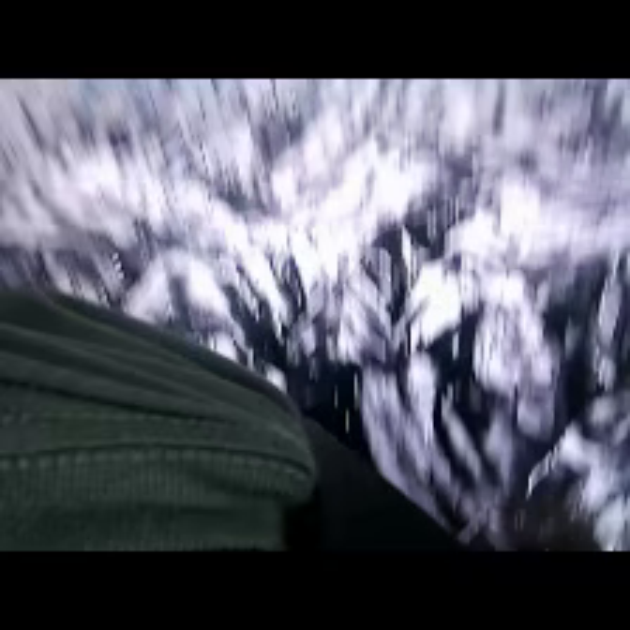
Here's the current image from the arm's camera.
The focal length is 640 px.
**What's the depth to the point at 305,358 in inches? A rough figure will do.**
24

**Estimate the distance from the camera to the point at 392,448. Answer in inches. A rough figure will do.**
22

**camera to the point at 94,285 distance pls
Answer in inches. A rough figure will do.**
25

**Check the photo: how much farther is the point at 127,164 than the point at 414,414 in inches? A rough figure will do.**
4

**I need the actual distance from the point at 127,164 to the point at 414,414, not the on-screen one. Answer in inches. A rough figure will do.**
15

